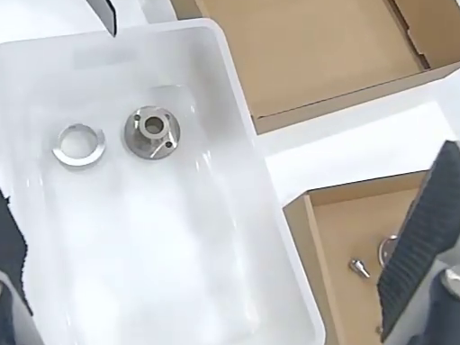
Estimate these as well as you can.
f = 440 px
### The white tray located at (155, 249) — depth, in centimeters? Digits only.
40.0

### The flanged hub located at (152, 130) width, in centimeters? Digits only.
5.4

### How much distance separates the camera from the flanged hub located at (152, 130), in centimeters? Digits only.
43.1

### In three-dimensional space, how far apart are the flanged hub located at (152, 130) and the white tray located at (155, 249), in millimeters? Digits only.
113

